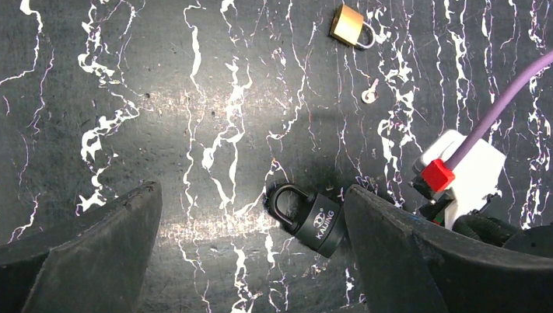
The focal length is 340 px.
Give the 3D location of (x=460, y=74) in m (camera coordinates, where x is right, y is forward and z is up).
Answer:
(0.247, 0.463, 0.110)

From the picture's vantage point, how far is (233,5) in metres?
0.335

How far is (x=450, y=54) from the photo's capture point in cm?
45.5

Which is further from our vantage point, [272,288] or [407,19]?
[407,19]

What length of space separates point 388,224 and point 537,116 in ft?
1.845

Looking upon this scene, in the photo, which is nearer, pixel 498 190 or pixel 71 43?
pixel 71 43

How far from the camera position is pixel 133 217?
0.115m

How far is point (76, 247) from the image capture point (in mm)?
78

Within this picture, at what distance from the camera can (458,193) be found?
0.880 feet

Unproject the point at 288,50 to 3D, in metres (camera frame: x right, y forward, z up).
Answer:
(0.013, 0.361, 0.115)

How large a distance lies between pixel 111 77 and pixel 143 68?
29 mm

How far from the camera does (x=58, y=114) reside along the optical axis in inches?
10.86

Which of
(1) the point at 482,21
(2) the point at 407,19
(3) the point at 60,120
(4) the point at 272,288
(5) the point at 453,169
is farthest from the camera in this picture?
(1) the point at 482,21

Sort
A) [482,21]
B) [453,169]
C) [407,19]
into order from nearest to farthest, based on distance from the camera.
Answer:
[453,169]
[407,19]
[482,21]

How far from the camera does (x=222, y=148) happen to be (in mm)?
335

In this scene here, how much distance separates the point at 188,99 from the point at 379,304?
0.261m

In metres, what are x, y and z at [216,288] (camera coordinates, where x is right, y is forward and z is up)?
(-0.060, 0.335, -0.132)

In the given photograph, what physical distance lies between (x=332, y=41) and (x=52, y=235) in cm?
35.5

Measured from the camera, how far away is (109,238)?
0.095m

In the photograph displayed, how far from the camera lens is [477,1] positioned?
0.473 meters

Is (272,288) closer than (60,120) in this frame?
No

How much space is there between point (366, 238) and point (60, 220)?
270mm

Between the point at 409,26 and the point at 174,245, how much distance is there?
0.378m
